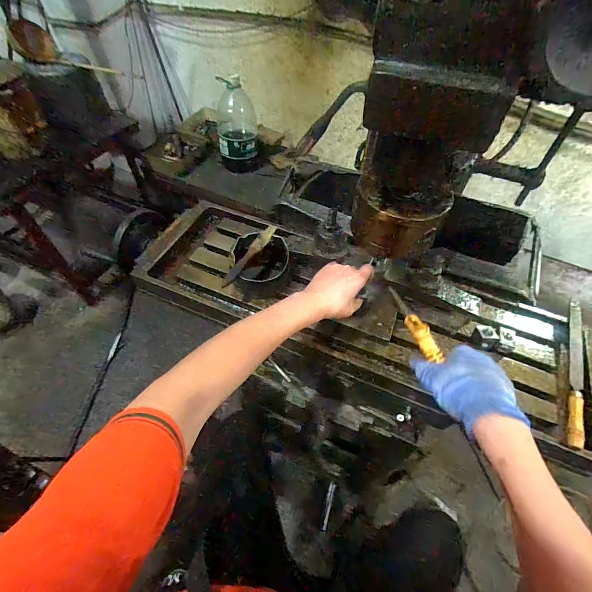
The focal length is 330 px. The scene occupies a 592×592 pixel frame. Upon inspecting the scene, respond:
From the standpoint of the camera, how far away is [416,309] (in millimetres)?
545

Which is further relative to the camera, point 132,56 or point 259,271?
point 132,56

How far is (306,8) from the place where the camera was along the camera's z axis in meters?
1.305

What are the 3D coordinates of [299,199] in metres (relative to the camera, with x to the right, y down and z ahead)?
(0.008, -0.213, 0.716)

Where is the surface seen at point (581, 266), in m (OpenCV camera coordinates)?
(1.398, -0.144, 1.594)

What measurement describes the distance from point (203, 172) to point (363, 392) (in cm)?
141.2

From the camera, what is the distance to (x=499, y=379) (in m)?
0.357

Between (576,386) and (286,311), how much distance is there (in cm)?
46.0

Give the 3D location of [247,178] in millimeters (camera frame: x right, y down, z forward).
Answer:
(-249, -603, 1670)

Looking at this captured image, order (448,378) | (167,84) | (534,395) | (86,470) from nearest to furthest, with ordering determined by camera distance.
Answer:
(86,470)
(448,378)
(534,395)
(167,84)

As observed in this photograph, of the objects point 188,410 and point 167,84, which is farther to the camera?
point 167,84

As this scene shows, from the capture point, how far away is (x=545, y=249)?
1592 millimetres

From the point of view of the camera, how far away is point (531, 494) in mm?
279

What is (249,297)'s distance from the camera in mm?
563

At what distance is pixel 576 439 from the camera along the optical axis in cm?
44.0

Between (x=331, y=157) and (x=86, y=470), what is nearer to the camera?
(x=86, y=470)

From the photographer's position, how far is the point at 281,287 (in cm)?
57.7

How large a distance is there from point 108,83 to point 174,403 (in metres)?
1.938

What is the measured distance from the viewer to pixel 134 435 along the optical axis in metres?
0.254

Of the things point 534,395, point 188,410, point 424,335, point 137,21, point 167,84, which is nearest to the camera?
point 188,410

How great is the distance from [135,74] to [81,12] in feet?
0.995

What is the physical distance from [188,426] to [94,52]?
1.978 metres

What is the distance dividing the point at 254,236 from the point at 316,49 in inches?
50.22
